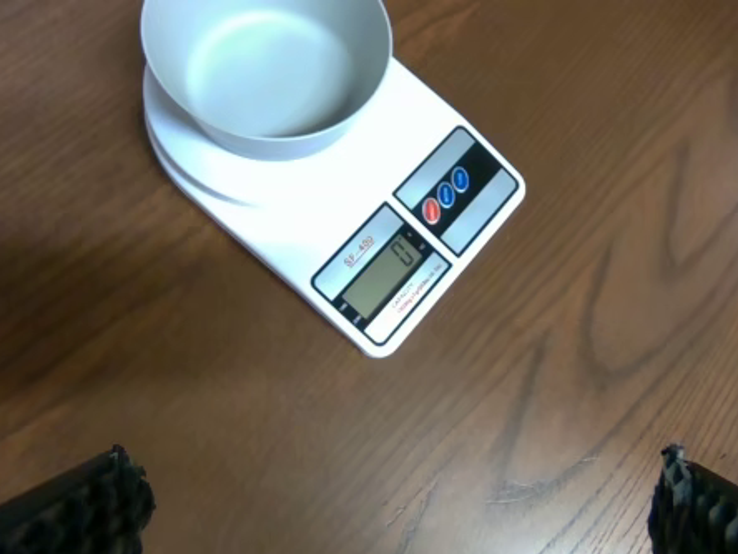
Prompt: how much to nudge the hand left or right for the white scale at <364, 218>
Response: Left: 2.4 cm

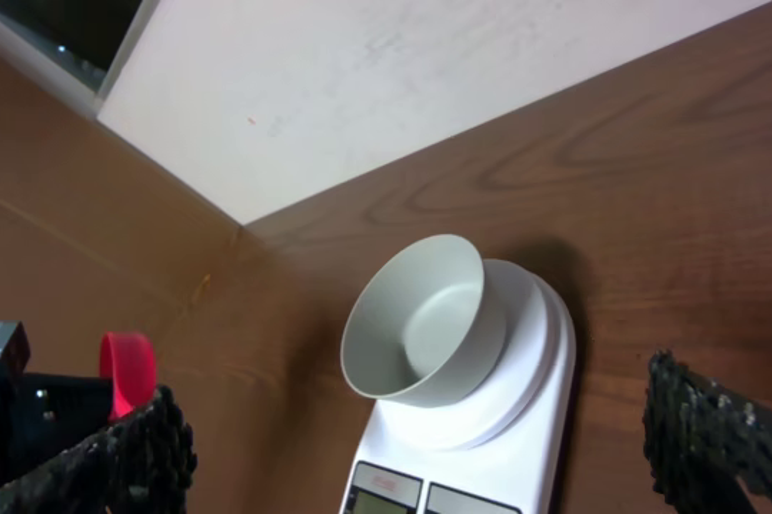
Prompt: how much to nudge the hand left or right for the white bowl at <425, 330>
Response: Right: 1.7 cm

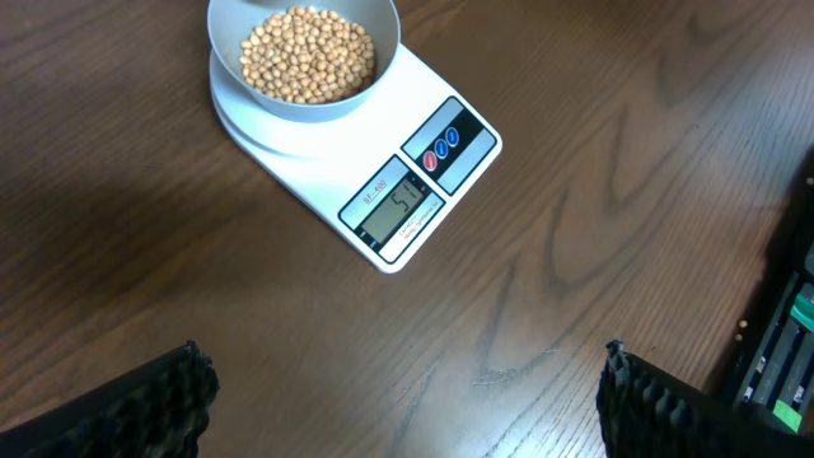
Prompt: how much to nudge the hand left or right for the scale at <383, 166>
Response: Left: 2.0 cm

